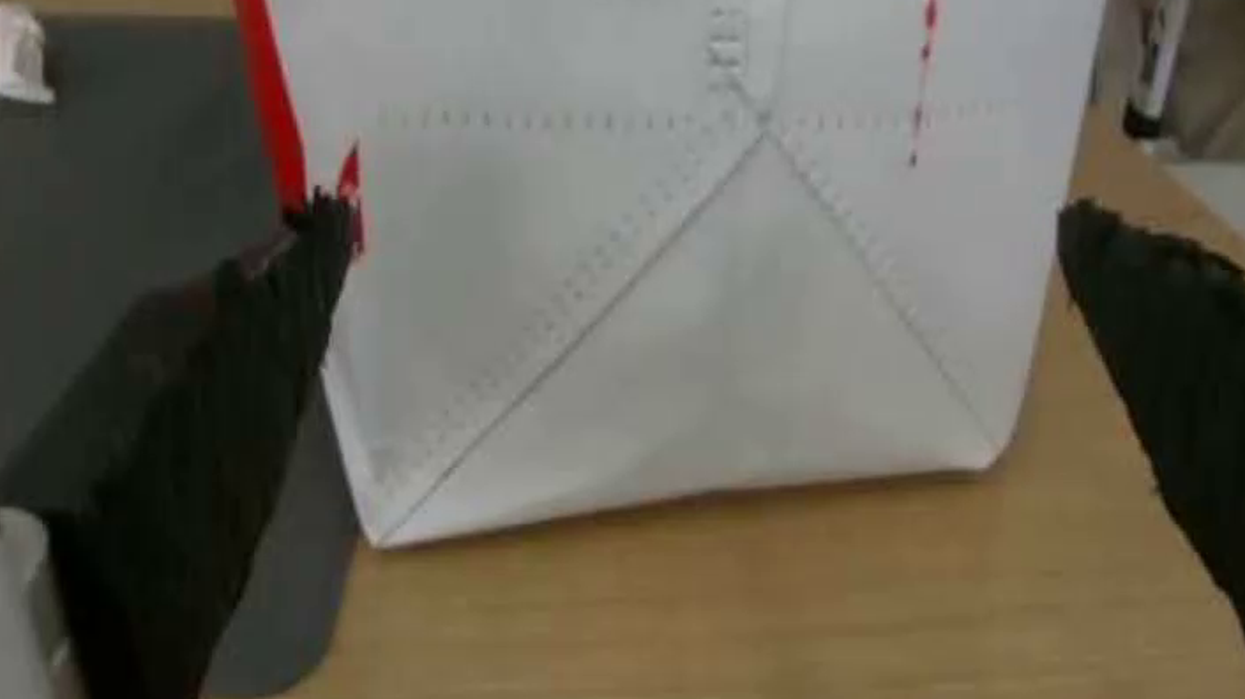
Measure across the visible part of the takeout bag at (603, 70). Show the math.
True size: about 21.1 cm
Opposite edges: (283, 70), (1090, 70)
Apparent size = 1090 - 283 = 807 px
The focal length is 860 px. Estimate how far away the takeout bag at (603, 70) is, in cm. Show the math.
Depth = focal length * true size / apparent size = 860 * 21.1 / 807 = 22.5 cm
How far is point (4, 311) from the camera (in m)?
0.346
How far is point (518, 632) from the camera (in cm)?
23.6
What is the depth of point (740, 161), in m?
0.215
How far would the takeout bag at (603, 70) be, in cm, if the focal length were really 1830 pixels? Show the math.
Depth = focal length * true size / apparent size = 1830 * 21.1 / 807 = 47.8 cm
